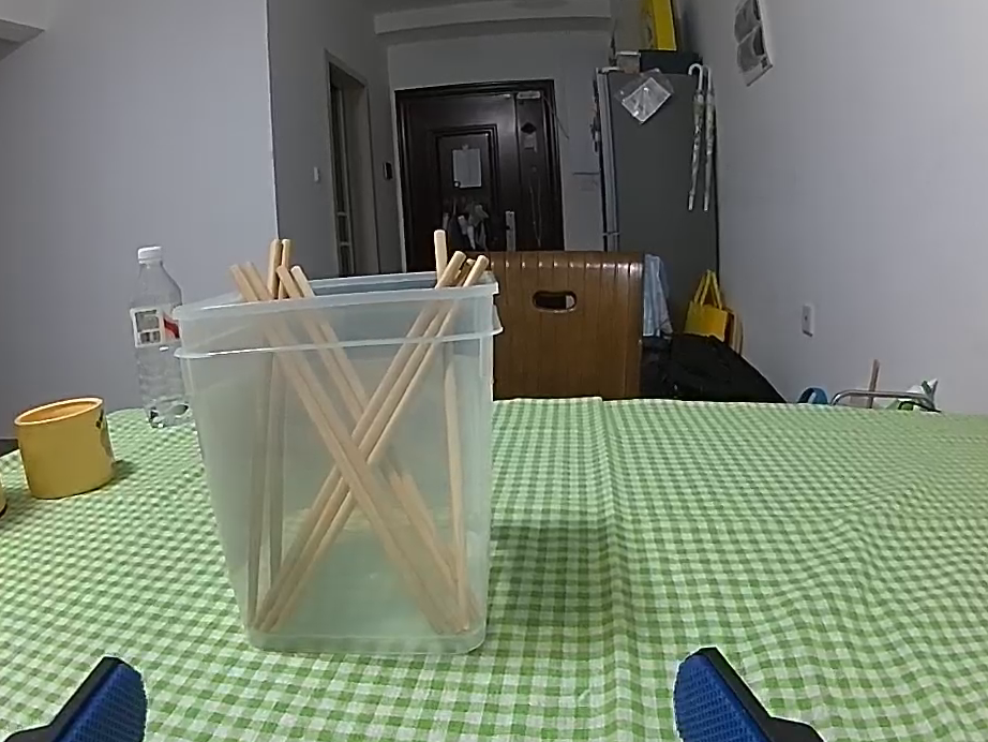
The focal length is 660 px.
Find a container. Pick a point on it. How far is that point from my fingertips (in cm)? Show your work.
Where the fingertips would meet: at (417, 652), depth ≈ 12.9 cm
Container: at (371, 381), depth ≈ 27.5 cm
Ahead = object depth − fingertip depth = 27.5 − 12.9 = 14.6 cm
Right of the fingertips ≈ -1.8 cm
Down from the fingertips ≈ -7.4 cm
Straight-line distance = √(ahead² + right² + down²) = √(14.6² + (-1.8)² + (-7.4)²) = 16.5 cm
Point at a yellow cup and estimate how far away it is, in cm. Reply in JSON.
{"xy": [61, 439], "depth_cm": 56.1}
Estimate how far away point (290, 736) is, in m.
0.269
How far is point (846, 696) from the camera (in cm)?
24.6
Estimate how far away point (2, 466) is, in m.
0.688
